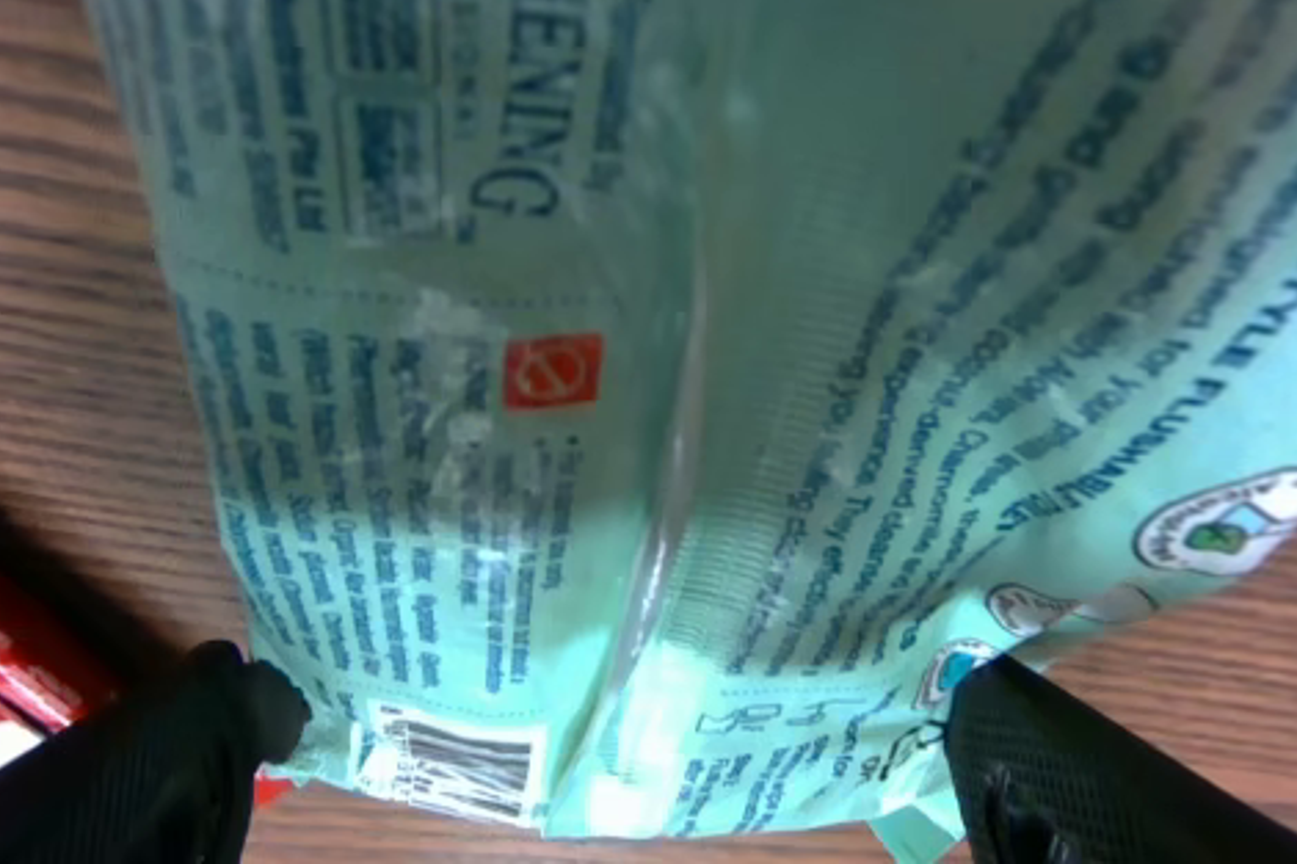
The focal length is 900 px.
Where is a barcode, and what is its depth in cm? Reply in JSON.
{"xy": [467, 766], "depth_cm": 9.5}
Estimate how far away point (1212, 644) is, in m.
0.099
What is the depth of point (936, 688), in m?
0.090
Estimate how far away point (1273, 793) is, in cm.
11.6
